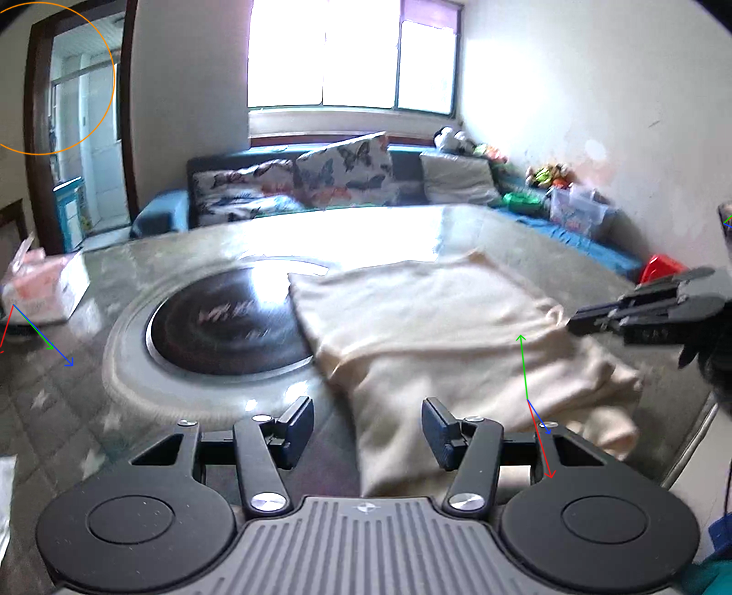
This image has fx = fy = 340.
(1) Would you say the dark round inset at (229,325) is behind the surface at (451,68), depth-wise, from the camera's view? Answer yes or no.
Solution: No.
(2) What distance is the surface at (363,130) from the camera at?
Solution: 2.63 m.
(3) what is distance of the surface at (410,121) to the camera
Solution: 2.74 m.
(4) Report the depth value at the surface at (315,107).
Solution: 2.43 m.
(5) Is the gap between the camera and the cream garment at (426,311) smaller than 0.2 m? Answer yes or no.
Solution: No.
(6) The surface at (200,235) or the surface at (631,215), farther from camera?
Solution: The surface at (631,215).
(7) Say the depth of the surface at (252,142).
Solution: 2.08 m.
